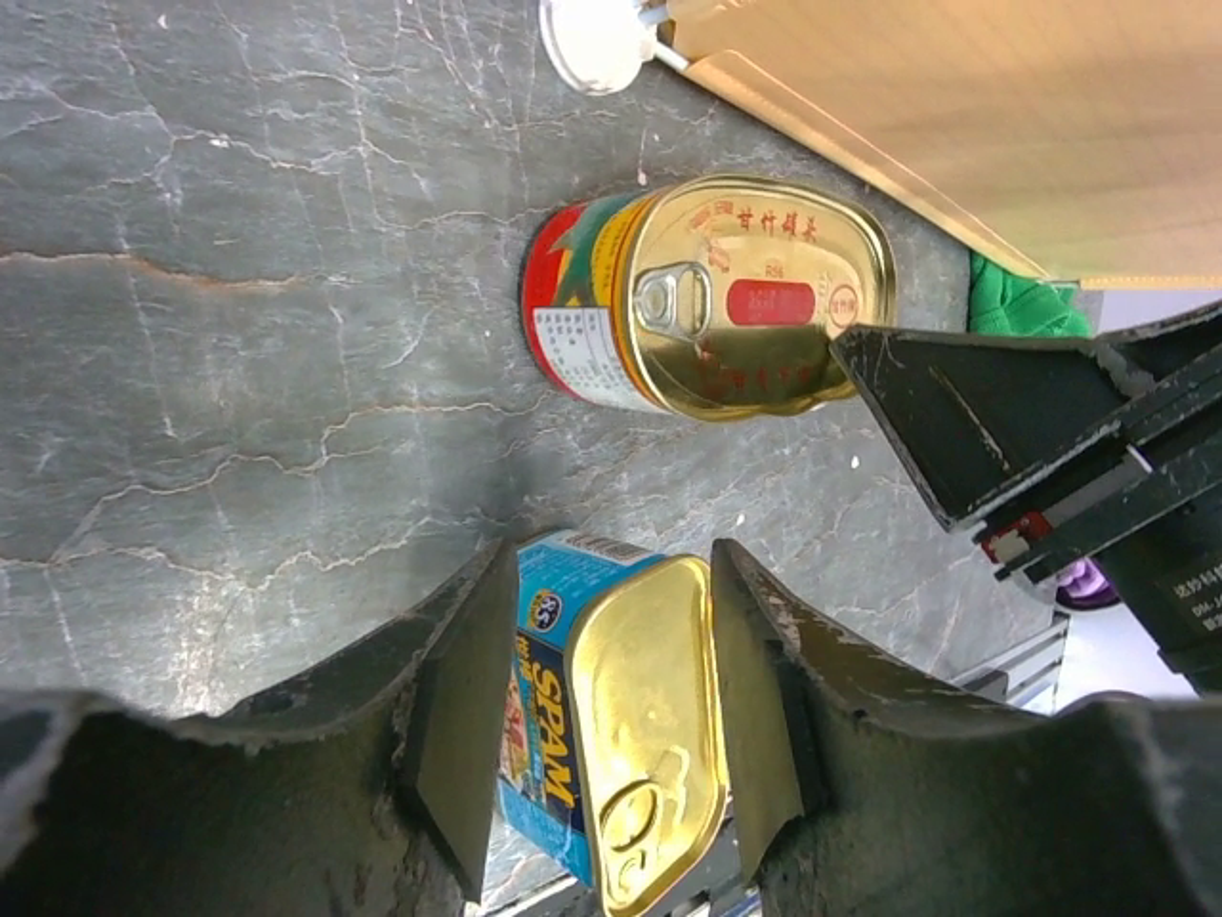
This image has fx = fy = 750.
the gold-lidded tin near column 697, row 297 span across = 64 mm.
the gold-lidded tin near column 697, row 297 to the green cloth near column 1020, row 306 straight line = 354 mm.
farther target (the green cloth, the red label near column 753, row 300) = The green cloth.
